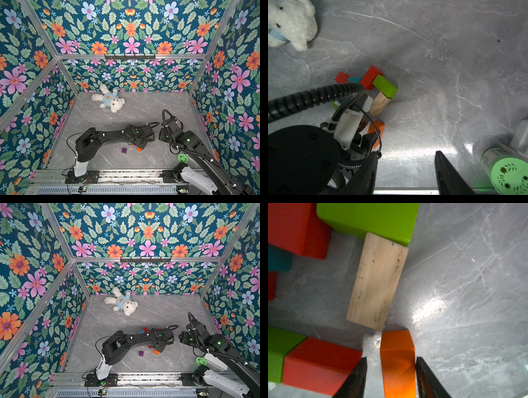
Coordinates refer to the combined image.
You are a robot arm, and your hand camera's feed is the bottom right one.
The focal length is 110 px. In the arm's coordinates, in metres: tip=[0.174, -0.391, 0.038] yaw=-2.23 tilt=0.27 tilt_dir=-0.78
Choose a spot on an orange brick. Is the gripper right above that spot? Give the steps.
Orange brick: pixel (398, 363)
Where the gripper would land: (395, 362)
Offset right in the image: about 0.003 m
Offset up in the image: about 0.003 m
Image right, in the arm's axes = (cos(yaw), sin(yaw)) = (cos(-2.23), sin(-2.23)) = (-0.612, -0.790)
Image up, in the arm's axes = (-sin(yaw), cos(yaw)) = (0.790, -0.612)
Move = offset right * image right + offset up * image up = 0.003 * (-0.612, -0.790) + 0.003 * (0.790, -0.612) = (0.001, -0.004) m
New position = tip + move = (0.174, -0.391) + (0.001, -0.004) = (0.175, -0.395) m
Length of the move = sqrt(0.001^2 + (-0.004)^2) = 0.004 m
Lined up (within 0.02 m)? 0.004 < 0.02, so yes
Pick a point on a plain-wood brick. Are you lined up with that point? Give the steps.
Plain-wood brick: pixel (377, 282)
Where the gripper would land: (395, 362)
Offset right in the image: about -0.012 m
Offset up in the image: about 0.065 m
Image right, in the arm's axes = (cos(yaw), sin(yaw)) = (cos(-2.23), sin(-2.23)) = (-0.612, -0.790)
Image up, in the arm's axes = (-sin(yaw), cos(yaw)) = (0.790, -0.612)
Move = offset right * image right + offset up * image up = -0.012 * (-0.612, -0.790) + 0.065 * (0.790, -0.612) = (0.059, -0.030) m
New position = tip + move = (0.174, -0.391) + (0.059, -0.030) = (0.233, -0.421) m
Length of the move = sqrt(0.059^2 + (-0.030)^2) = 0.066 m
Lined up (within 0.02 m)? 0.066 >= 0.02, so no
